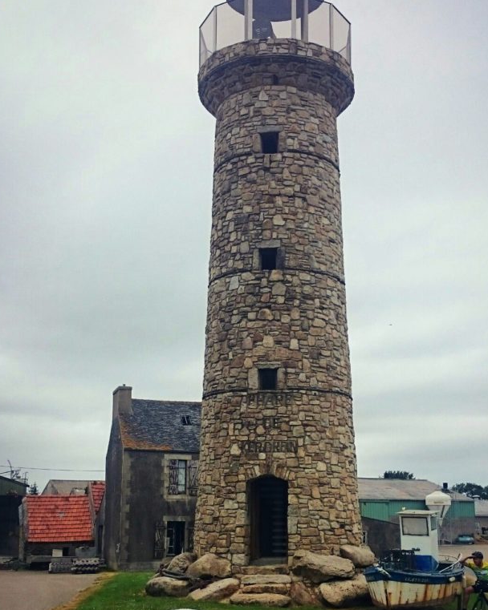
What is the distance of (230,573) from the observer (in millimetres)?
16056

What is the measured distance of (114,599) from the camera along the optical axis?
16.1 meters

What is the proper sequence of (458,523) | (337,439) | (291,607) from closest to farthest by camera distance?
(291,607)
(337,439)
(458,523)

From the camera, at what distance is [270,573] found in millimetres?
15868

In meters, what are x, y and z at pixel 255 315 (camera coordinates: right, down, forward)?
(0.28, 0.25, 17.67)

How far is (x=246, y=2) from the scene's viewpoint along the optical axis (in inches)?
776

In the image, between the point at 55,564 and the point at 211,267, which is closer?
the point at 211,267

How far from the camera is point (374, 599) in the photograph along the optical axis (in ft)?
46.4

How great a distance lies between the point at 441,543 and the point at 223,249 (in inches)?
1430

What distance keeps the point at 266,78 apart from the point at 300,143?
189 cm

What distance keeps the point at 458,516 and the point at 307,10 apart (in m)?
39.4

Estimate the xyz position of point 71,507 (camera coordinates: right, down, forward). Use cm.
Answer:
(-703, 830, 3062)

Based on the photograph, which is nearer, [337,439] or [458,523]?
[337,439]

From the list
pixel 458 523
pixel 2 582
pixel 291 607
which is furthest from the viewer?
pixel 458 523

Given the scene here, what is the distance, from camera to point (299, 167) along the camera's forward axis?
61.3 ft

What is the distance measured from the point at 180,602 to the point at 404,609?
4.47 m

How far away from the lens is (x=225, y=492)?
1694 centimetres

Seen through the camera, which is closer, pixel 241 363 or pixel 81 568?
pixel 241 363

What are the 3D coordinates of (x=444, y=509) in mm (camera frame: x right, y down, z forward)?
(5494, 5616, 20269)

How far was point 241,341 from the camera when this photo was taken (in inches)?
695

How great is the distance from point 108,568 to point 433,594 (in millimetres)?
15932

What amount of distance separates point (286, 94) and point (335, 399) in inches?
307

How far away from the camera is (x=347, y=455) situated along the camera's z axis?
17539 millimetres
